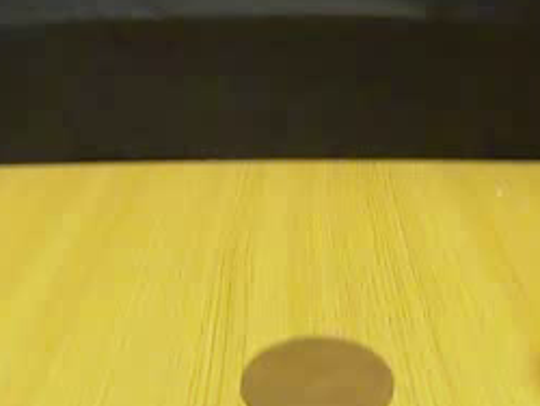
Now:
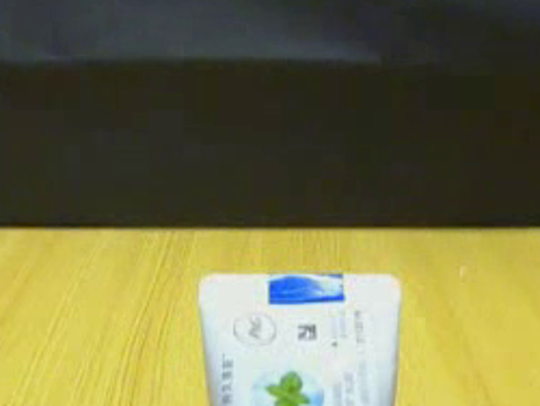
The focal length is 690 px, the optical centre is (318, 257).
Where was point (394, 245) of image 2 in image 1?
[442, 174]
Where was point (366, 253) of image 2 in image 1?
[417, 181]
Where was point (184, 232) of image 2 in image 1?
[258, 164]
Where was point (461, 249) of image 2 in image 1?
[499, 179]
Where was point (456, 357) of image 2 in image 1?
[496, 260]
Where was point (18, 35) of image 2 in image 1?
out of view
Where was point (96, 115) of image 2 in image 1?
[183, 65]
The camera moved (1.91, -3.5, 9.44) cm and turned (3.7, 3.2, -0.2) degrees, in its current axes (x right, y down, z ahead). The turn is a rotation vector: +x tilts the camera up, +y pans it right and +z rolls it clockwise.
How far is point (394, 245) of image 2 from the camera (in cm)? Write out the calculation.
In image 1: (442, 174)
Lens distortion: too large to triangulate
Depth by eye ≈ 56.9 cm
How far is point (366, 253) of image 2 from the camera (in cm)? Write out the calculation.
In image 1: (417, 181)
Lens distortion: too large to triangulate
Depth by eye ≈ 55.5 cm
